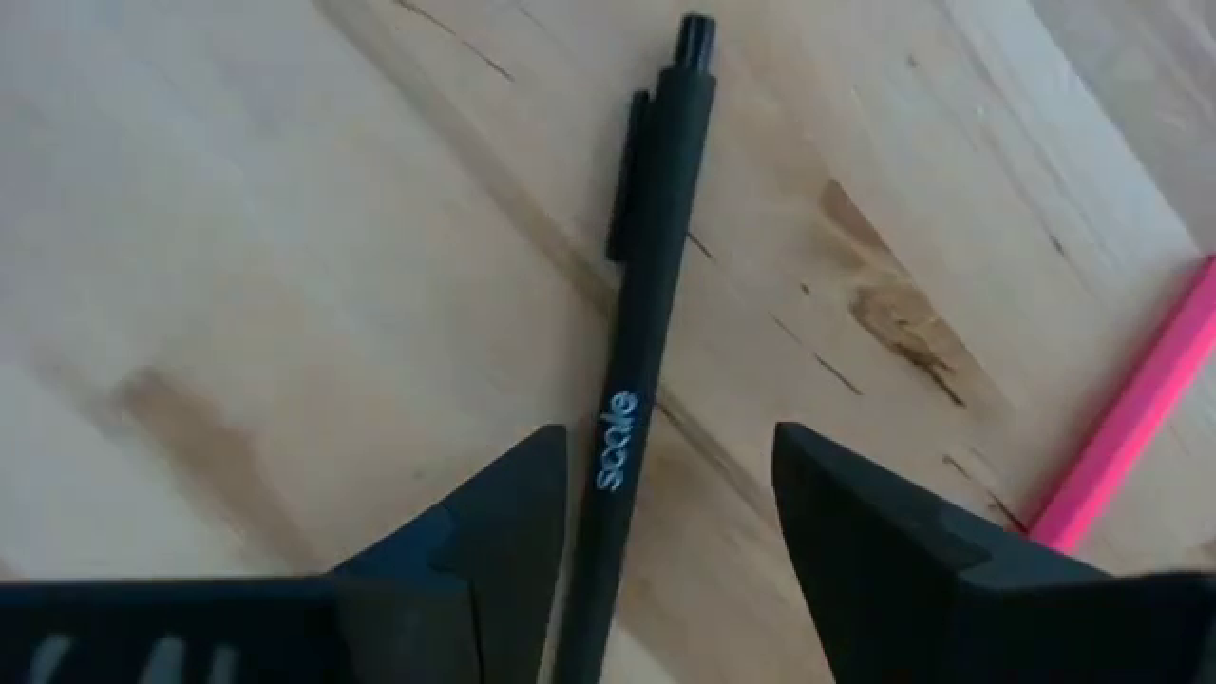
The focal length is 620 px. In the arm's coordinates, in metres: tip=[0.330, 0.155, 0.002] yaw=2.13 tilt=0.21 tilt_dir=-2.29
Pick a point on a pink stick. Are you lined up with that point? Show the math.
Pink stick: at (1140, 407)
Spot straight below the gripper: (678, 431)
Error right in the image ~ 0.088 m
Error up in the image ~ 0.005 m
Image right, in the arm's axes = (cos(yaw), sin(yaw)) = (cos(2.13), sin(2.13)) = (-0.531, 0.848)
Image up, in the arm's axes = (-sin(yaw), cos(yaw)) = (-0.848, -0.531)
Move = error right * image right + error up * image up = 0.088 * (-0.531, 0.848) + 0.005 * (-0.848, -0.531) = (-0.051, 0.072) m
New position = tip + move = (0.330, 0.155) + (-0.051, 0.072) = (0.279, 0.227) m
Distance to move = sqrt((-0.051)**2 + 0.072**2) = 0.088 m
Lined up (within 0.02 m)? 0.088 >= 0.02, so no
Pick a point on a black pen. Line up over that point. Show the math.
Black pen: at (637, 323)
Spot straight below the gripper: (678, 431)
Error right in the image ~ -0.008 m
Error up in the image ~ 0.021 m
Image right, in the arm's axes = (cos(yaw), sin(yaw)) = (cos(2.13), sin(2.13)) = (-0.531, 0.848)
Image up, in the arm's axes = (-sin(yaw), cos(yaw)) = (-0.848, -0.531)
Move = error right * image right + error up * image up = -0.008 * (-0.531, 0.848) + 0.021 * (-0.848, -0.531) = (-0.014, -0.018) m
New position = tip + move = (0.330, 0.155) + (-0.014, -0.018) = (0.316, 0.137) m
Distance to move = sqrt((-0.014)**2 + (-0.018)**2) = 0.023 m
Lined up already (within 0.02 m)? 0.023 >= 0.02, so no
